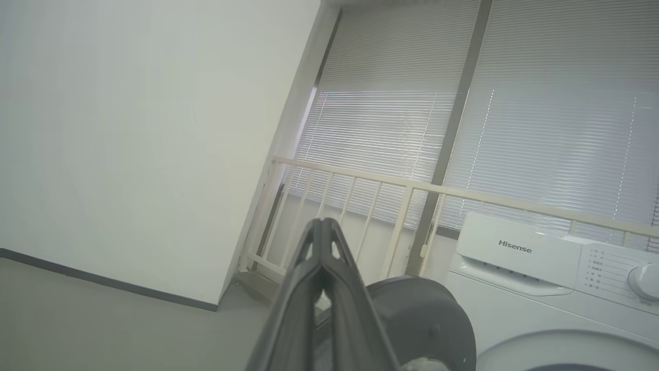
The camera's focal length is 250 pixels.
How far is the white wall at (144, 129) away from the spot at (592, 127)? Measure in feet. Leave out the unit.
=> 7.7
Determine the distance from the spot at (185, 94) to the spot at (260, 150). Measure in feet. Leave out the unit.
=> 1.7
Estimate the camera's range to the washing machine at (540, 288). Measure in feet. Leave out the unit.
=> 1.5
